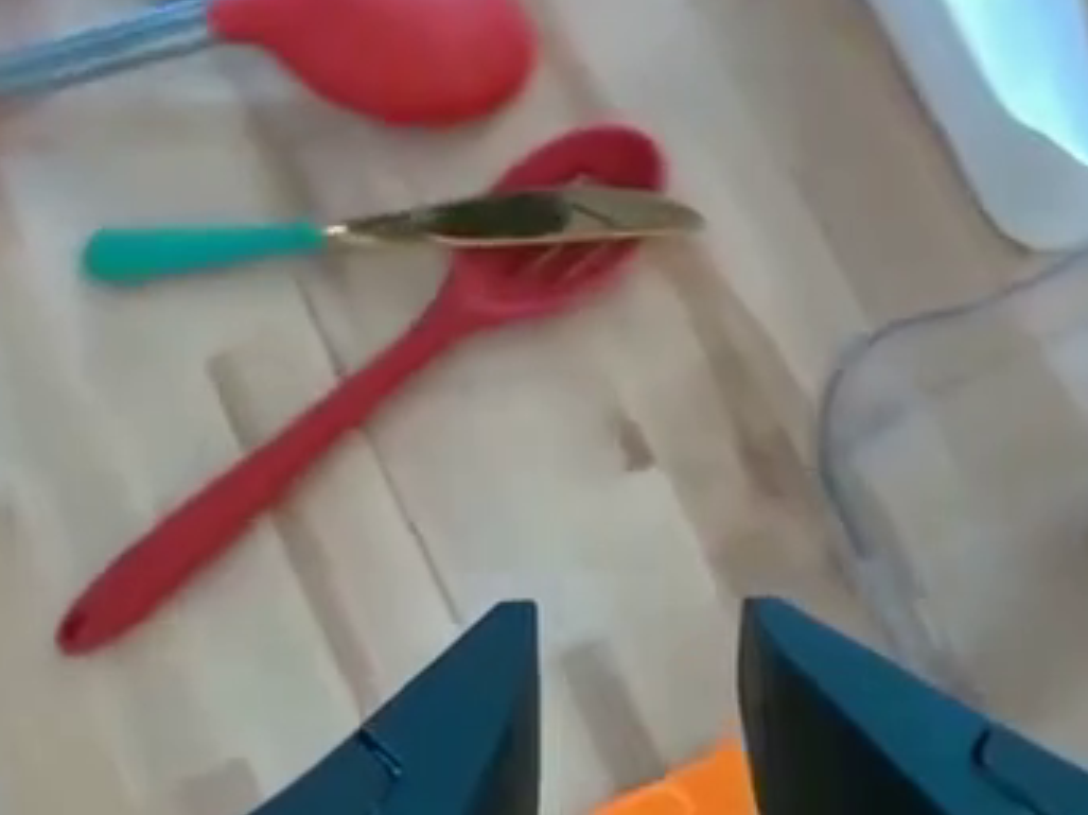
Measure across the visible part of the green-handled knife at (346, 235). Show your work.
Actual size ≈ 22.3 cm
Opposite edges: (83, 260), (682, 204)
Apparent size = √((682 - 83)² + (260 - 204)²) = 602 px
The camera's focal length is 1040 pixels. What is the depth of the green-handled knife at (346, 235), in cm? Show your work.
Distance = focal length · actual size / apparent size = 1040 · 22.3 / 602 = 38.5 cm
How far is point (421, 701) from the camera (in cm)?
8.1
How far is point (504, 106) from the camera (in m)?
0.38
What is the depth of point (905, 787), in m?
0.07
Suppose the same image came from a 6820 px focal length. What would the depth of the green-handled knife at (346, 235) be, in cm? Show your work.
Distance = focal length · actual size / apparent size = 6820 · 22.3 / 602 = 252.6 cm
